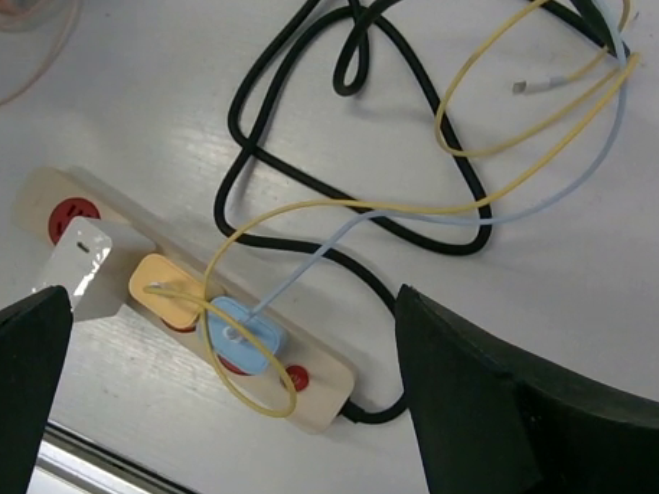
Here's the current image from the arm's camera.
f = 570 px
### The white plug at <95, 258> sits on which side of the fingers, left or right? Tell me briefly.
Left!

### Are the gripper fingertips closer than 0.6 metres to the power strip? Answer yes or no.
Yes

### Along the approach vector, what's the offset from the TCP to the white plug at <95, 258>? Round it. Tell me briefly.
Around 0.10 metres forward.

